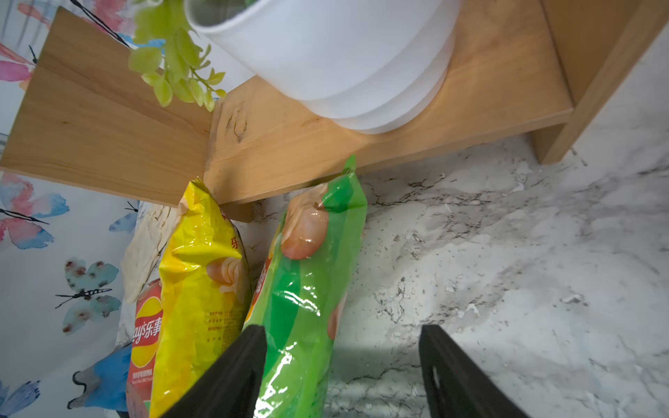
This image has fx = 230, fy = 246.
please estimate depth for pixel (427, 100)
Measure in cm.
approx. 15.1 centimetres
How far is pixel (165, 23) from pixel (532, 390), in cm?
approx. 31.1 centimetres
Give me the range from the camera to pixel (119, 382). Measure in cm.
approx. 40.2 centimetres
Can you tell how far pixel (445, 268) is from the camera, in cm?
approx. 20.0 centimetres
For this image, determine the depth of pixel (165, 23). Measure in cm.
approx. 12.9 centimetres
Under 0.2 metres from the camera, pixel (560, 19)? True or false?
true
